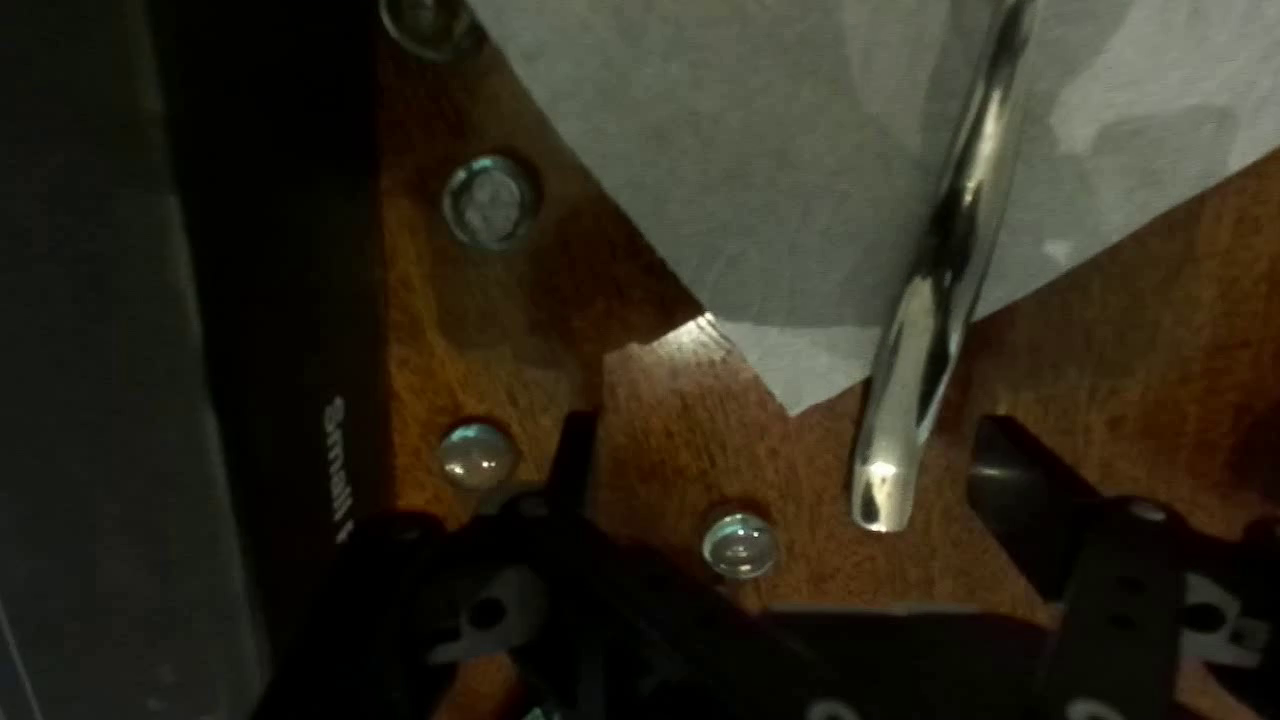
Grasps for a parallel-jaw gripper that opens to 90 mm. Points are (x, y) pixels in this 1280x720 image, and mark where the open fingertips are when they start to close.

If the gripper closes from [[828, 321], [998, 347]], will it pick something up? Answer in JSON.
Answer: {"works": true}

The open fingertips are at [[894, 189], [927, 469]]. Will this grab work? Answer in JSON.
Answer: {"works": false, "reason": "slips"}

